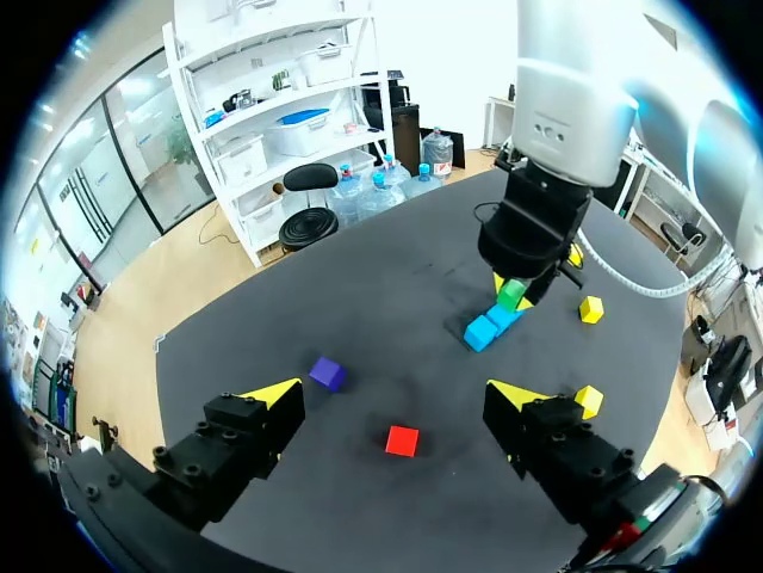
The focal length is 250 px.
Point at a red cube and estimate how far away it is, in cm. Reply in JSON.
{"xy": [401, 442], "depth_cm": 22.5}
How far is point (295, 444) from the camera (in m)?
0.25
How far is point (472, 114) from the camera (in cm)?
208.4
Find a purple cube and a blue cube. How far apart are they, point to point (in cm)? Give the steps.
Purple cube: at (327, 373), depth ≈ 27.8 cm
Blue cube: at (481, 333), depth ≈ 29.6 cm
Difference across the image ≈ 19.2 cm
Depth difference = 29.6 - 27.8 = 1.8 cm
Distance = sqrt(difference across the image^2 + depth difference^2) = sqrt(19.2^2 + 1.8^2) = 19.3 cm
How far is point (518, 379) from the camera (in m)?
0.28
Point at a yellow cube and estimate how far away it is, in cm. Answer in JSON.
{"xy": [591, 309], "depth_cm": 29.5}
